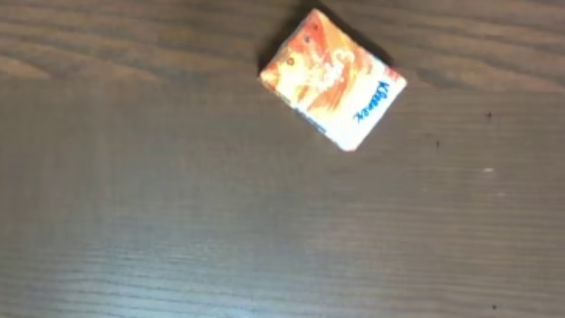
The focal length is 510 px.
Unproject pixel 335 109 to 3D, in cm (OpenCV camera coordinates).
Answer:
(3.0, -2.9, 31.1)

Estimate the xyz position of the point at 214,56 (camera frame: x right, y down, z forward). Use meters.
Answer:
(-0.046, -0.067, 0.332)

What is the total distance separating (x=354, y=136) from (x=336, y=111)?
0.02 metres

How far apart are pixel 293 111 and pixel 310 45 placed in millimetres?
48

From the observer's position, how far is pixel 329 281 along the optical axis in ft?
1.12

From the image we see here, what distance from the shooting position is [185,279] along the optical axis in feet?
1.08

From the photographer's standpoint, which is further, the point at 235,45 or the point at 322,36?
the point at 235,45

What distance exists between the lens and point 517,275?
356 mm

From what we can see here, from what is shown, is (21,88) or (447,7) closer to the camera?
(21,88)

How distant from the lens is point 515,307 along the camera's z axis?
1.168 feet

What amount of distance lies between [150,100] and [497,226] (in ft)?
0.80

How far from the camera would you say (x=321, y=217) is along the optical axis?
34.1 centimetres

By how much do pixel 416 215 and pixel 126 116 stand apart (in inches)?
7.97

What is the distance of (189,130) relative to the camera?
330 mm

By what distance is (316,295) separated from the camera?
340 mm

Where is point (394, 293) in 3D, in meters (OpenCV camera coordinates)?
(0.073, 0.090, 0.346)

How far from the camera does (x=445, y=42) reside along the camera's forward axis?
1.150 ft

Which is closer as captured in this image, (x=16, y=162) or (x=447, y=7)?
(x=16, y=162)

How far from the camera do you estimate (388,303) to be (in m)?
0.35

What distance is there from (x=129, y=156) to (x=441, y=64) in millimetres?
213

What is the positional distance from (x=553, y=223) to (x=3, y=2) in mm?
393
